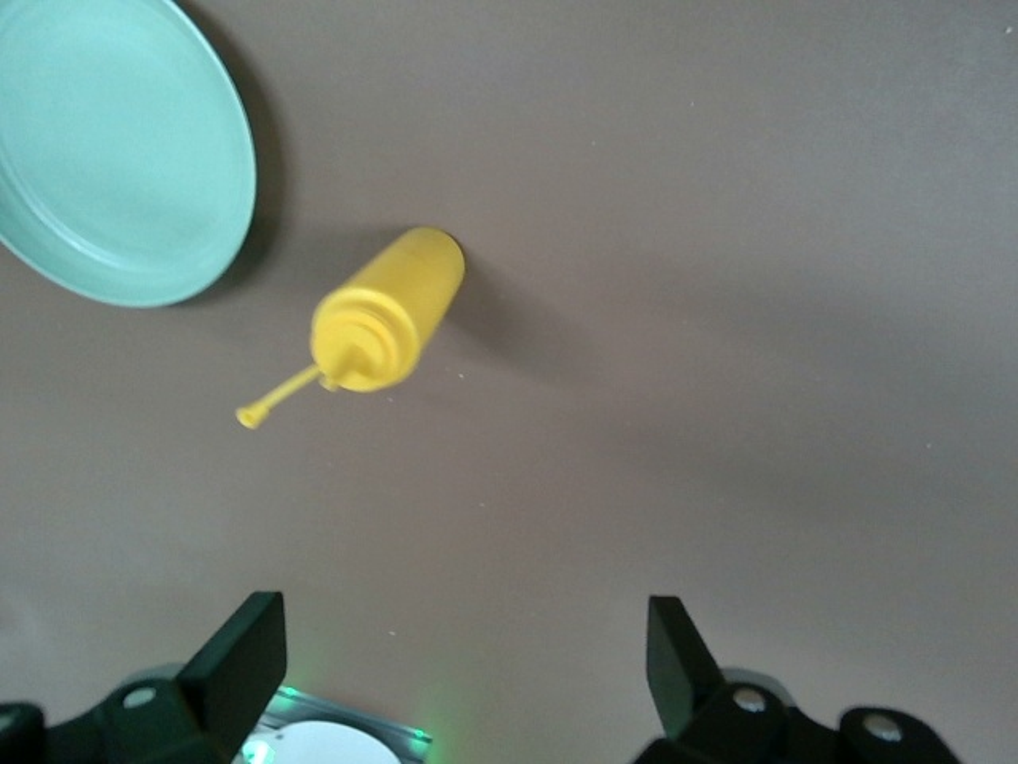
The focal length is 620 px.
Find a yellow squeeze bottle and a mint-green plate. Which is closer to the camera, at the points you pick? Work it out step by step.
Yellow squeeze bottle: pixel (373, 327), depth ≈ 25.7 cm
Mint-green plate: pixel (129, 150), depth ≈ 38.1 cm
Comparison: 25.7 < 38.1
Answer: yellow squeeze bottle
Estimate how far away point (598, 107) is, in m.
0.344
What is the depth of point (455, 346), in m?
0.420
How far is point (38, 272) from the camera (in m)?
0.432
